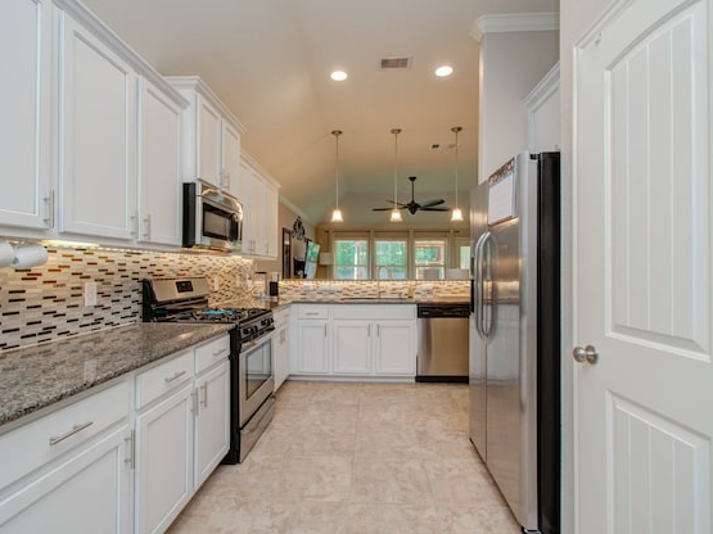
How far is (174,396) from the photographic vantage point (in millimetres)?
1728

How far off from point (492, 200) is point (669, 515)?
5.05 ft

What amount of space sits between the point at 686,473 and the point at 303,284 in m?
4.34

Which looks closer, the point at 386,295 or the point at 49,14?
the point at 49,14

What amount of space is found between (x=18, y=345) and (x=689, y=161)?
2.36m

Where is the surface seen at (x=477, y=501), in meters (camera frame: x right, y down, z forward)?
(0.64, 1.25, 2.10)

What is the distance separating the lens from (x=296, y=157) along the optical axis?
17.6ft

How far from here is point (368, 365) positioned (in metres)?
4.32

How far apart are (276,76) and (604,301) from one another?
10.1 feet

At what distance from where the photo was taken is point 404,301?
4367 mm

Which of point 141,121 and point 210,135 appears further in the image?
point 210,135

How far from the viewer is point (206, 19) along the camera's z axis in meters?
2.39

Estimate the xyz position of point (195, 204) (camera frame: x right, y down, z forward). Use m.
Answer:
(-0.99, -0.38, 2.37)

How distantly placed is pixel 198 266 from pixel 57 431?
2256 mm

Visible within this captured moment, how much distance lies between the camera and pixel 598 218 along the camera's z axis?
52.9 inches

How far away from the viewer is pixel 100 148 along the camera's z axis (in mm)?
1622

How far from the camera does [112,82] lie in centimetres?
169

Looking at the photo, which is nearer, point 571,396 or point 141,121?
point 571,396

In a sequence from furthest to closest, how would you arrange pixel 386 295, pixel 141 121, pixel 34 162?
pixel 386 295, pixel 141 121, pixel 34 162

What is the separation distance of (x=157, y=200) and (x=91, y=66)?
2.32ft

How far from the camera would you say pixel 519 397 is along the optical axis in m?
1.85

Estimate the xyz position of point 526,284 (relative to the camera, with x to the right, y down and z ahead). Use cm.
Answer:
(77, 8, 180)

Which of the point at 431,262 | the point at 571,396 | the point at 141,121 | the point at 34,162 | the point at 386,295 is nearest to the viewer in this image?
the point at 34,162
